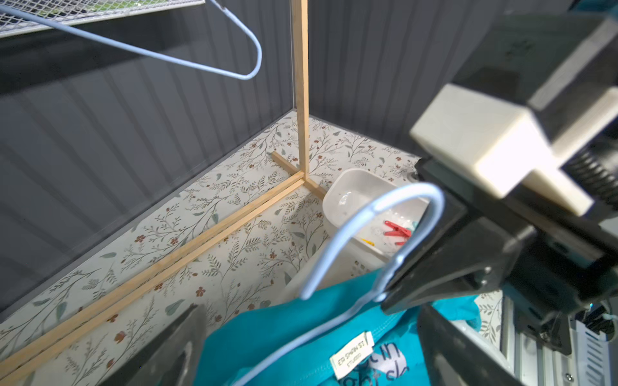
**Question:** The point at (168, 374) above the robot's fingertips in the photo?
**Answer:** no

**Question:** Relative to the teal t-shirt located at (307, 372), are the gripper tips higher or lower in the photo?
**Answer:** higher

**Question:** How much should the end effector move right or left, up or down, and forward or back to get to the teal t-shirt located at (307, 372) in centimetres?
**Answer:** 0.1 to the left, then 11.2 down, then 3.3 forward

